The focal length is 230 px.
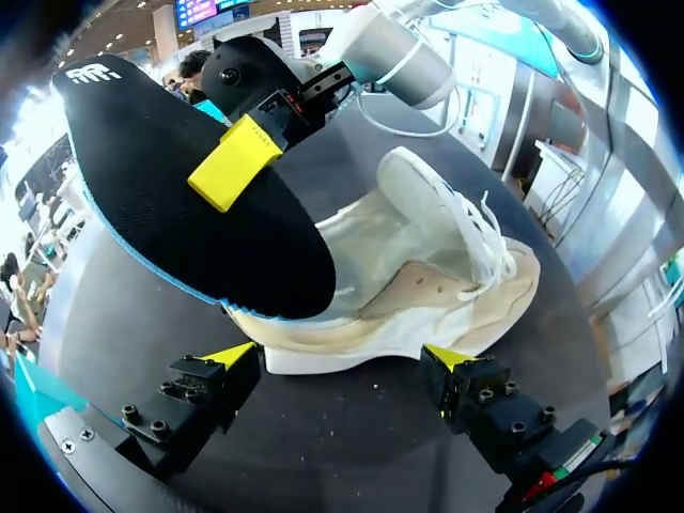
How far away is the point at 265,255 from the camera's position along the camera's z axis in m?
0.09

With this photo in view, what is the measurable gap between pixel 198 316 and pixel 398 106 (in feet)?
2.72

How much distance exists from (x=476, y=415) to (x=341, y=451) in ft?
0.46

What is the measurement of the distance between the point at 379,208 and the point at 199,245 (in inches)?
4.26

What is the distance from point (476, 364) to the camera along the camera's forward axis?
0.225ft

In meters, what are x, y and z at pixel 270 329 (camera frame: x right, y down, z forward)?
(-0.039, 0.038, 0.119)

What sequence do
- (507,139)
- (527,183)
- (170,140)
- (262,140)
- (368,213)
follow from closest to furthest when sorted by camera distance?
(170,140) < (262,140) < (368,213) < (507,139) < (527,183)

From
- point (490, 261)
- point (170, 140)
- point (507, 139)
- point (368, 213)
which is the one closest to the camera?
point (170, 140)

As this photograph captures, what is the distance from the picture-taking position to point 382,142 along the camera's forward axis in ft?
1.42

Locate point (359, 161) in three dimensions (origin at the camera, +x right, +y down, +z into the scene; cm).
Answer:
(3.5, -18.1, 38.1)

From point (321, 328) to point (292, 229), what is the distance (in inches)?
2.11

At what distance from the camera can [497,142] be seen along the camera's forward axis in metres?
1.41

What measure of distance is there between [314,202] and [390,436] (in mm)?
296

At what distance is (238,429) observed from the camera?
0.14m

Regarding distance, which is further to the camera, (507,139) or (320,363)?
(507,139)

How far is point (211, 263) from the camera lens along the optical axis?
66 millimetres

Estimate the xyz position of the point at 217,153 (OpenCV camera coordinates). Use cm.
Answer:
(-4.8, -4.2, 7.1)

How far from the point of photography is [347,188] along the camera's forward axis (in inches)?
12.99

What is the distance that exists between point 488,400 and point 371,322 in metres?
0.07

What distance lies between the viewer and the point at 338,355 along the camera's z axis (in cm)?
15.3

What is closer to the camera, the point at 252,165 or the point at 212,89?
the point at 252,165

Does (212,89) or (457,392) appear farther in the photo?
(212,89)

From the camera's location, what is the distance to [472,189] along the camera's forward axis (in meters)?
0.33
